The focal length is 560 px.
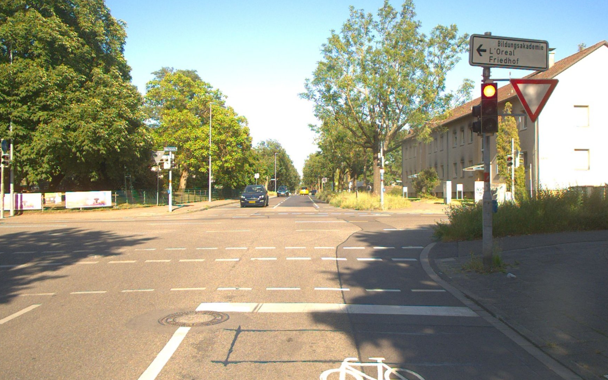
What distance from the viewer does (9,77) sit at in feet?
94.4

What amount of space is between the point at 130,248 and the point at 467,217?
8596 millimetres

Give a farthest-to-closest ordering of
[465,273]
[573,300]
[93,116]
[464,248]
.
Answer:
[93,116]
[464,248]
[465,273]
[573,300]

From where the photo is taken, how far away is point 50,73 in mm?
30605

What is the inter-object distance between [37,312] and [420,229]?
13497 mm

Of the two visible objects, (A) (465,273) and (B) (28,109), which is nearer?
(A) (465,273)

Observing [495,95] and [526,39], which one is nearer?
[526,39]

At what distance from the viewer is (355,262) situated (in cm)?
1087

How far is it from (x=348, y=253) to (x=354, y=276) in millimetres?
2678

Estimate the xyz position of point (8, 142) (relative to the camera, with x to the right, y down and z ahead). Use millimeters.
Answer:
(-14823, -2282, 28707)

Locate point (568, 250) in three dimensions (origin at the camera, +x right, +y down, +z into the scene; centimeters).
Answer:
(505, 110, 1063)

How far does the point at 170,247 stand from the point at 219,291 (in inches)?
237

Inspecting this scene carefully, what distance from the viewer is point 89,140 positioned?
94.2 feet

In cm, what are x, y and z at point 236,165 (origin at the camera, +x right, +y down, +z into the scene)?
(-691, -245, 5790)

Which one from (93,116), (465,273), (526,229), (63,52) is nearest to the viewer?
(465,273)

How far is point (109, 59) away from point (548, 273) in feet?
103

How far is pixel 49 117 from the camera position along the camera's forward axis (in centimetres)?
3005

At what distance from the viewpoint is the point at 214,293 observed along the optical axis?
25.8 feet

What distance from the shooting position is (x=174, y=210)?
3308 centimetres

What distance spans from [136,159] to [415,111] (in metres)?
16.9

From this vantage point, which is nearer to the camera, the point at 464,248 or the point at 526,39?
the point at 526,39

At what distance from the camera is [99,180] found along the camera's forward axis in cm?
3395

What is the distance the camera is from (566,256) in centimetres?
1008
